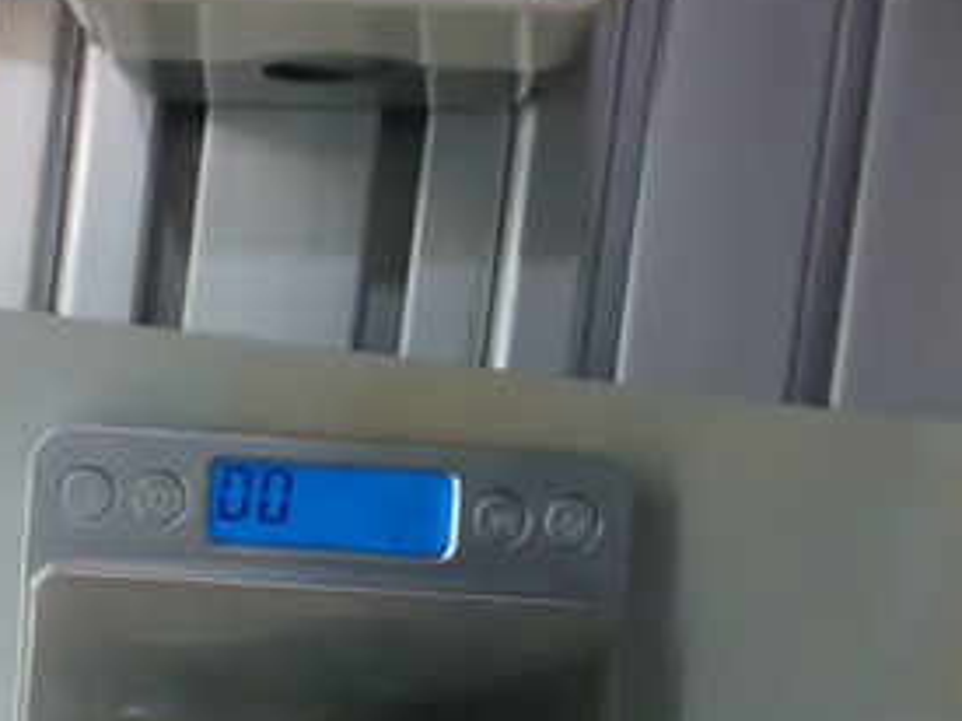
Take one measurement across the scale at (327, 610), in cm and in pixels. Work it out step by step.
True size ~ 9.9 cm
Edges: (23, 654), (606, 690)
Apparent size = sqrt((606 - 23)**2 + (690 - 654)**2) = 584 px
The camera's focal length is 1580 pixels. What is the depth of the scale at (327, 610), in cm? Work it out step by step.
Depth = focal length * true size / apparent size = 1580 * 9.9 / 584 = 26.8 cm
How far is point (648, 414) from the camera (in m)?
0.280
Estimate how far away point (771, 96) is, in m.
0.283
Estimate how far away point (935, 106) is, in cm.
28.4
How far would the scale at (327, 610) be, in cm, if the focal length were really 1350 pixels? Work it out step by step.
Depth = focal length * true size / apparent size = 1350 * 9.9 / 584 = 22.9 cm
